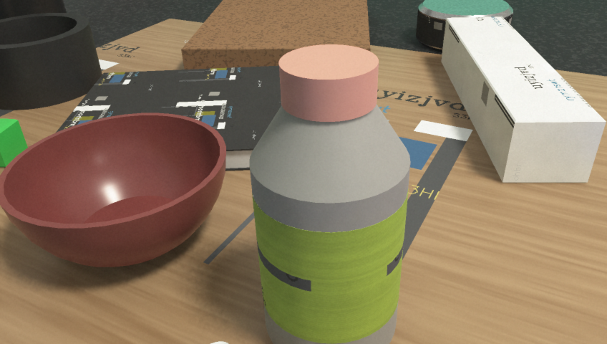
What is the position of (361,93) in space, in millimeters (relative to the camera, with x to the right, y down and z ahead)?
(17, -23, 150)

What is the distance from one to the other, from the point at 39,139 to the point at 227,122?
133 millimetres

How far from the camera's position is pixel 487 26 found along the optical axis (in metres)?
0.409

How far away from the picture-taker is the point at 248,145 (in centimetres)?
30.9

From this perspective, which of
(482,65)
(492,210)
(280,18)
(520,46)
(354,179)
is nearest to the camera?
(354,179)

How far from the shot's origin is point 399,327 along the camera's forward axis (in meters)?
0.208

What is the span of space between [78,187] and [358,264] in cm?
17.5

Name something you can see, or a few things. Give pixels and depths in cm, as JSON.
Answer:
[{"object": "bowl", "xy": [116, 187], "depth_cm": 28.5}, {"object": "box", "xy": [520, 104], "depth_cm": 28.9}]

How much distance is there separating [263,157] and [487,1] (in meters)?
0.405

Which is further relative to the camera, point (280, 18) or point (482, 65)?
point (280, 18)

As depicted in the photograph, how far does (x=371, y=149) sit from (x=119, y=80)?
304 mm

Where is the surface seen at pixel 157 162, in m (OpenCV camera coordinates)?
(-0.081, -0.005, 0.289)

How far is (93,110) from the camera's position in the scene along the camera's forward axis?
0.359 metres

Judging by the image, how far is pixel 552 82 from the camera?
313mm

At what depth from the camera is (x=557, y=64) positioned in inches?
17.40

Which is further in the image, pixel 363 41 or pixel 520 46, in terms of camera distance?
pixel 363 41

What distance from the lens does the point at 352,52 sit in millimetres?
162

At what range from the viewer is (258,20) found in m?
0.508
